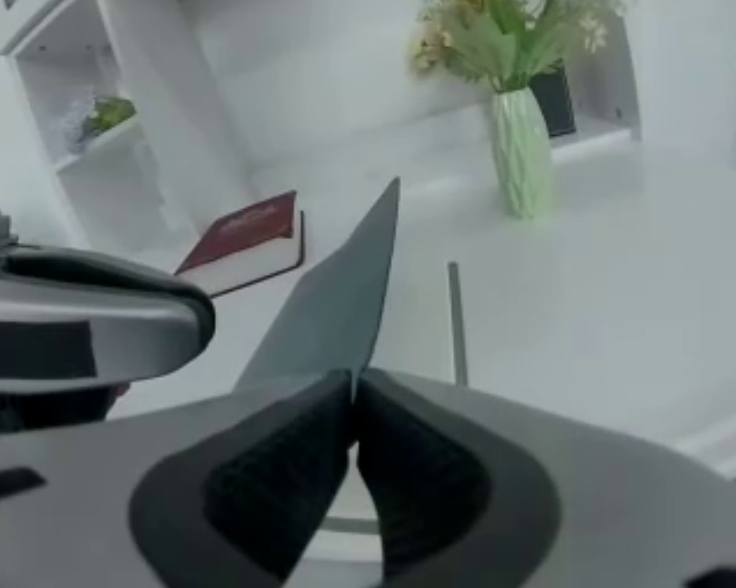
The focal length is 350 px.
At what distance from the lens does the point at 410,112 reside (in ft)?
2.01

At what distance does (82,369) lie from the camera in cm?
9.2

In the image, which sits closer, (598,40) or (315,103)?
(598,40)

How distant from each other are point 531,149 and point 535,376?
20.9 centimetres

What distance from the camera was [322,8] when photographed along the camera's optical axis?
512 mm

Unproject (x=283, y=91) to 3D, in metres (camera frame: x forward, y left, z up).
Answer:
(0.612, 0.174, 0.404)

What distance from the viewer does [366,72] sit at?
578 millimetres

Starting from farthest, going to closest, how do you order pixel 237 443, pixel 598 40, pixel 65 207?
pixel 65 207
pixel 598 40
pixel 237 443

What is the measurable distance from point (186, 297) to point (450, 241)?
280 millimetres

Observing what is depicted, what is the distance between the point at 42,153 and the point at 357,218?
0.63 meters

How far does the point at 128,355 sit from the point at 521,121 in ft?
1.07

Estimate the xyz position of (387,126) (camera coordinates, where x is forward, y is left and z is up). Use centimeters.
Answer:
(63.4, -4.2, 32.9)

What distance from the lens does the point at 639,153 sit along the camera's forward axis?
0.36 metres

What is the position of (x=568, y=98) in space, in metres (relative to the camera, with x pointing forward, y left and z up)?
(0.436, -0.314, 0.282)

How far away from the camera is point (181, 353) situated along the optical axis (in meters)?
0.11

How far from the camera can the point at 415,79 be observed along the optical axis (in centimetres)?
57.6

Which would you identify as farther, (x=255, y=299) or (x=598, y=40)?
(x=255, y=299)

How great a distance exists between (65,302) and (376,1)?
0.69 metres

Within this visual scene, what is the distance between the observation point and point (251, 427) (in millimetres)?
80

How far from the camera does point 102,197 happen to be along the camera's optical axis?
0.61 metres

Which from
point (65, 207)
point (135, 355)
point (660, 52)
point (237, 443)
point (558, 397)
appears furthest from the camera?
point (65, 207)

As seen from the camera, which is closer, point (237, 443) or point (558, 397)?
point (237, 443)

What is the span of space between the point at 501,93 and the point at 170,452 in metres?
0.34
